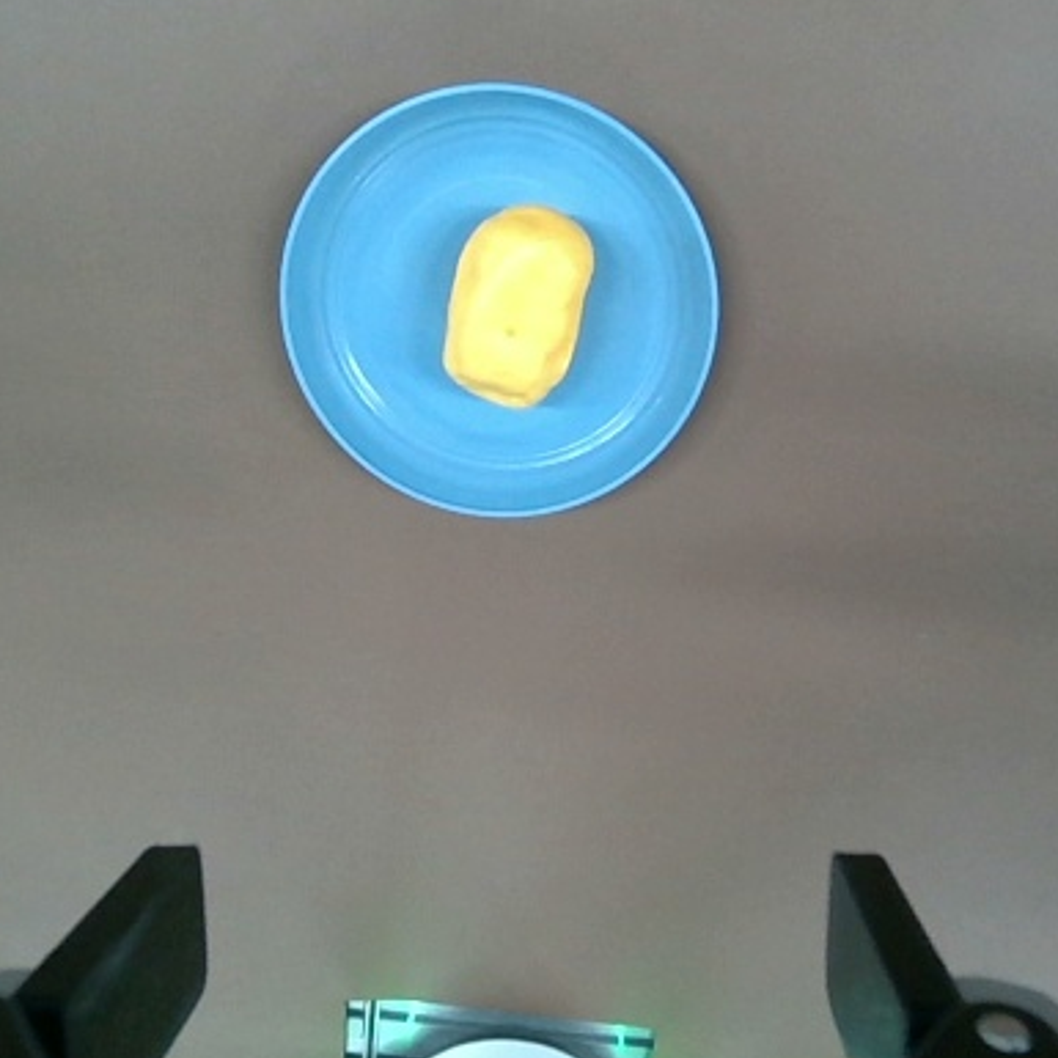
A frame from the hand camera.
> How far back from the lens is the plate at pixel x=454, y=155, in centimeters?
47.7 centimeters
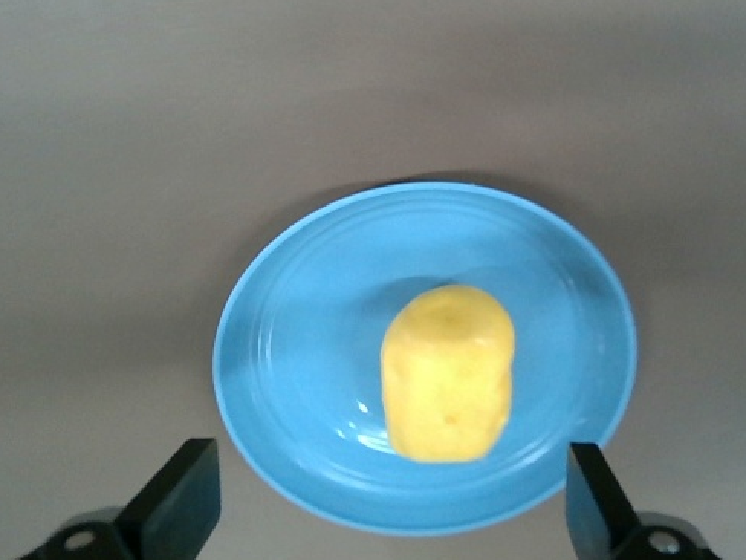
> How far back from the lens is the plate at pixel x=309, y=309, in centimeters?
28.3 centimeters
